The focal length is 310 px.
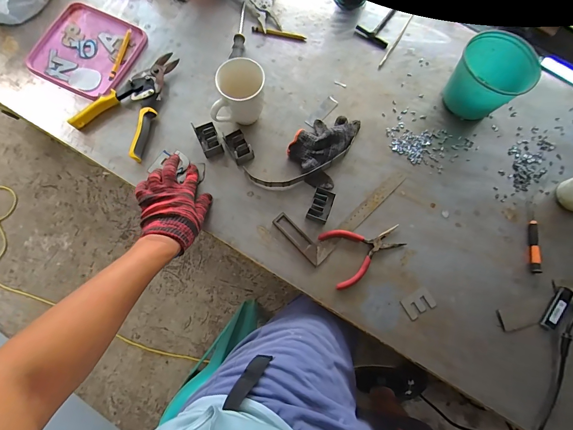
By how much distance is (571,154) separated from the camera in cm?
61.9

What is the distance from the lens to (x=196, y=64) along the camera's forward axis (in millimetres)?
653

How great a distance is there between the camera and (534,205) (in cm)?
59.1

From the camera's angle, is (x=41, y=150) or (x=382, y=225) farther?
(x=41, y=150)

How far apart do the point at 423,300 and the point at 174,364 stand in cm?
104.2

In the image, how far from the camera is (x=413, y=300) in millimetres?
546

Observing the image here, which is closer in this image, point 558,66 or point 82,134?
point 82,134

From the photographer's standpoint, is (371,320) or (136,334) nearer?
(371,320)

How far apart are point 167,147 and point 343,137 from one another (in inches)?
13.36

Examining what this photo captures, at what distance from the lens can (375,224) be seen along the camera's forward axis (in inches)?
22.58

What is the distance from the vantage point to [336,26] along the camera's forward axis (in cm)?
68.8

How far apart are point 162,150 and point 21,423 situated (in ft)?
1.524

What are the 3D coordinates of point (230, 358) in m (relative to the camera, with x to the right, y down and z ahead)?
(-0.097, 0.248, 0.538)

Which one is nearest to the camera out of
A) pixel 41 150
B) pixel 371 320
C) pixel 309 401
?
pixel 309 401

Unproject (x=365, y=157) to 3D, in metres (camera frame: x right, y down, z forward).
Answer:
(0.156, -0.113, 0.611)

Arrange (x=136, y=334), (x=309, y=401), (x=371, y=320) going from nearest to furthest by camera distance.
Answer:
(x=309, y=401) → (x=371, y=320) → (x=136, y=334)

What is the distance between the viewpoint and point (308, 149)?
0.584 metres

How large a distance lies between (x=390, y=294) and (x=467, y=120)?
38.9 centimetres

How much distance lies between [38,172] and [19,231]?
0.268m

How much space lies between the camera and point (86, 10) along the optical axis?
67.3cm

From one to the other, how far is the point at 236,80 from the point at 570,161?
673mm

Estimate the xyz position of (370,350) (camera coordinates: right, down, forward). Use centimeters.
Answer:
(32.0, 51.6, 118.8)

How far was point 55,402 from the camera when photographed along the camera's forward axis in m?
0.312
